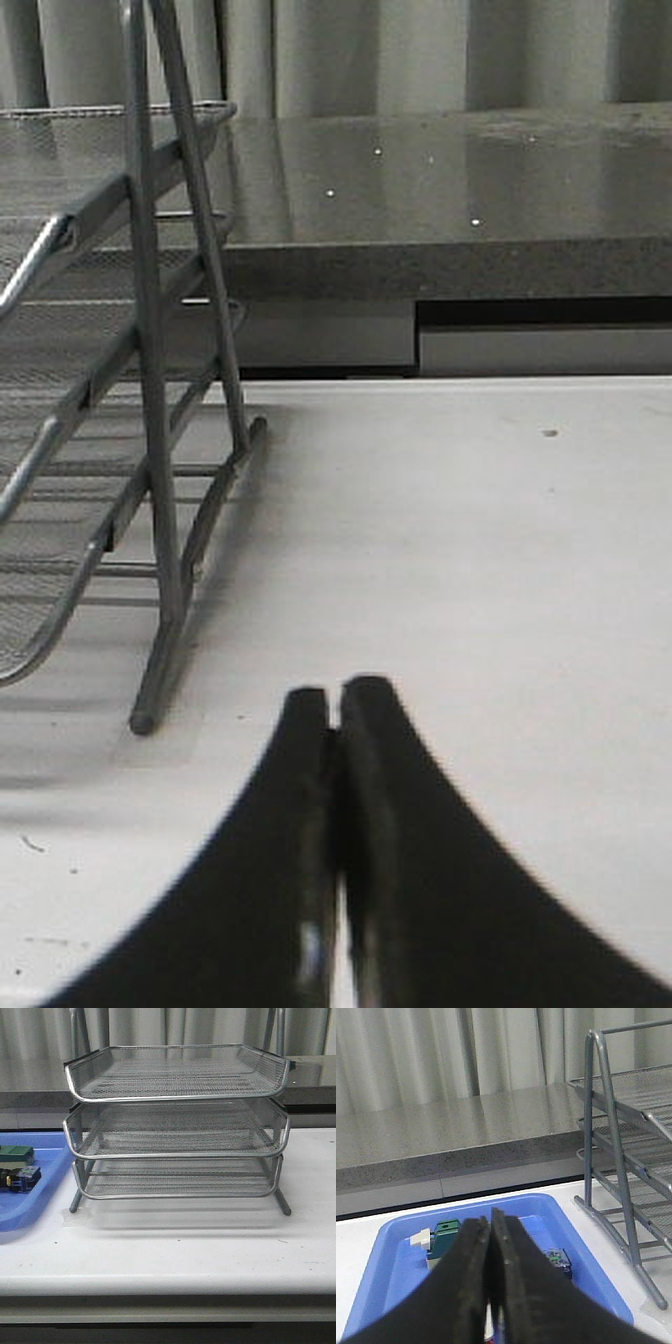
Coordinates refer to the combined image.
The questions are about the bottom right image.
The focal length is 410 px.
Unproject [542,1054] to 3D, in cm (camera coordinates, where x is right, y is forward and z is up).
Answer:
(12.7, 132.5, 40.0)

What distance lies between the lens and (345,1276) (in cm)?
54.5

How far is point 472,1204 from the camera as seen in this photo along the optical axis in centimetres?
63.3

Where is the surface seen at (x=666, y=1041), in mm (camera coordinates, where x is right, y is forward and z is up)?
(542, 1365, 449)

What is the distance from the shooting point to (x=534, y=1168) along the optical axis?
28.96 inches

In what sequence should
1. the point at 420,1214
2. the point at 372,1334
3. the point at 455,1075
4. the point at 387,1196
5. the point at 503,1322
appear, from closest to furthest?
1. the point at 372,1334
2. the point at 503,1322
3. the point at 420,1214
4. the point at 387,1196
5. the point at 455,1075

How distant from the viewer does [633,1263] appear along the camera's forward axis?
1.494 ft

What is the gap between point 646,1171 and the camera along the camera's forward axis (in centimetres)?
39.7

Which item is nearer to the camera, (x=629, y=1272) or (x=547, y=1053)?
(x=629, y=1272)

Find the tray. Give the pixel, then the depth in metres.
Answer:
[389,1276], 0.520 metres

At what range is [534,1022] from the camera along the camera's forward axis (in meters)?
1.254

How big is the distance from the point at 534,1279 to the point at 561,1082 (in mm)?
1257

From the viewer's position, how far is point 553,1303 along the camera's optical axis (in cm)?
7.3

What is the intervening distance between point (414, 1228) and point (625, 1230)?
0.301 metres

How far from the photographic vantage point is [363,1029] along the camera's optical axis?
1.205 m

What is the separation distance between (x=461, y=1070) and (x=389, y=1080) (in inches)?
9.30

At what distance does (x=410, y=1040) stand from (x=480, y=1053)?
220mm

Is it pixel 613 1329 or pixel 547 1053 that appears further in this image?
pixel 547 1053
